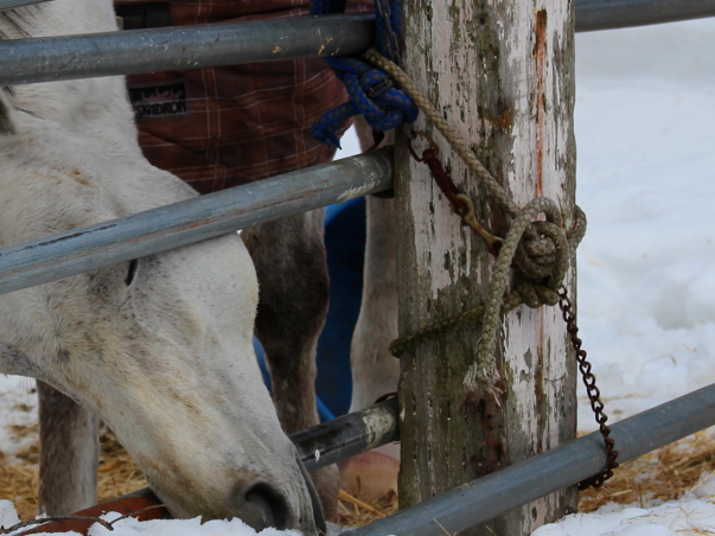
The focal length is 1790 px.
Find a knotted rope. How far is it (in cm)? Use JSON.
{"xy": [514, 253], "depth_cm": 181.0}
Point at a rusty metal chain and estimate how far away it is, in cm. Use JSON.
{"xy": [477, 312], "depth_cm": 184.5}
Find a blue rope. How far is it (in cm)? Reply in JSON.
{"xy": [387, 19], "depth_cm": 188.4}
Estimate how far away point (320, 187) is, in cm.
189.0
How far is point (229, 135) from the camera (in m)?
2.607
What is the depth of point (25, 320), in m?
1.961
